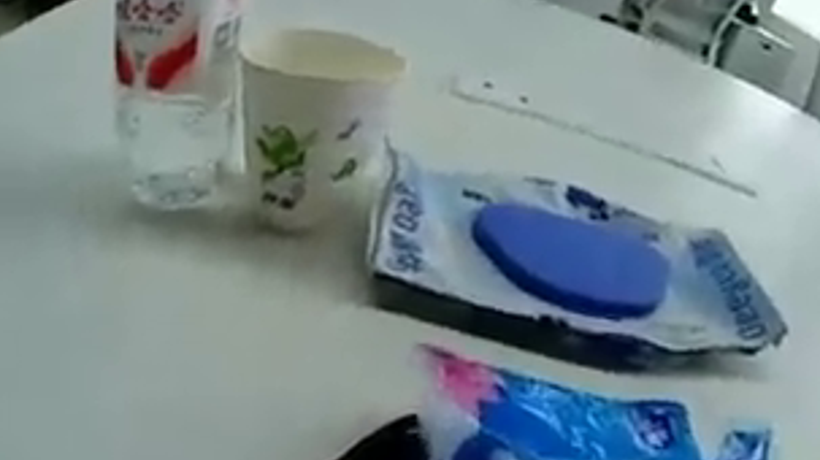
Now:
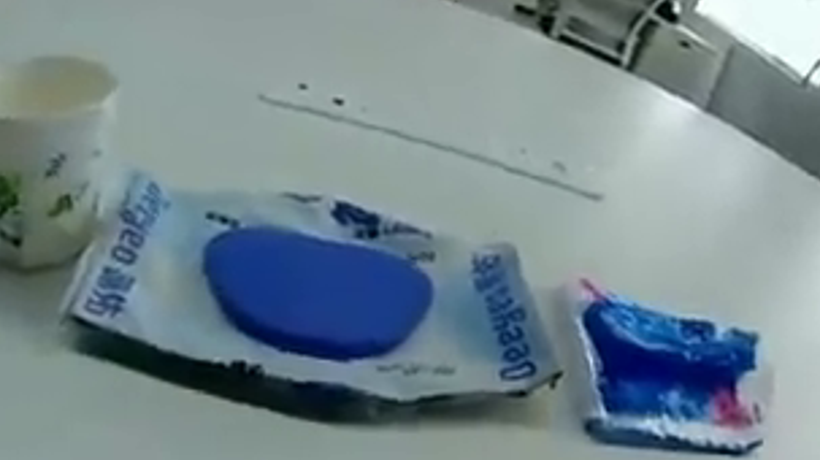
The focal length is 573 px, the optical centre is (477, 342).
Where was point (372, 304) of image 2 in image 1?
[631, 273]
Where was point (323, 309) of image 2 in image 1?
[594, 275]
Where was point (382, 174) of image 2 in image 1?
[587, 165]
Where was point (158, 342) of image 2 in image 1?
[468, 297]
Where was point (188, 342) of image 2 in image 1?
[493, 298]
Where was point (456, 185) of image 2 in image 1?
[645, 178]
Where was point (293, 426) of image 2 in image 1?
[589, 373]
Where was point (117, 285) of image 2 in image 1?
[409, 247]
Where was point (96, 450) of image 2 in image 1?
[418, 395]
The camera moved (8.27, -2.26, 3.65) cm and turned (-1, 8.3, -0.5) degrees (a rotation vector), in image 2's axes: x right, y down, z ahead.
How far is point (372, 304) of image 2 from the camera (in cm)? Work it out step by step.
Same point in image 1: (631, 273)
Lens distortion: small
Without the rotation = (631, 273) rotated by (1, -8.3, 0.5) degrees = (546, 266)
Shift in x = 546 - 372 = 174 px
Pixels from centre = 546 - 477 = 69 px
Depth = (focal length * move right - pixels from centre * move ahead) / shift = (573 * 8.27 - 69 * 3.65) / 174 = (4738.71 - 251.85) / 174 = 4486.86 / 174 = 25.8 cm
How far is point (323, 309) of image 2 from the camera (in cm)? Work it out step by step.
Same point in image 1: (594, 275)
Lens distortion: small
Without the rotation = (594, 275) rotated by (1, -8.3, 0.5) degrees = (510, 267)
Shift in x = 510 - 323 = 187 px
Pixels from centre = 510 - 477 = 33 px
Depth = (focal length * move right - pixels from centre * move ahead) / shift = (573 * 8.27 - 33 * 3.65) / 187 = (4738.71 - 120.45) / 187 = 4618.26 / 187 = 24.7 cm
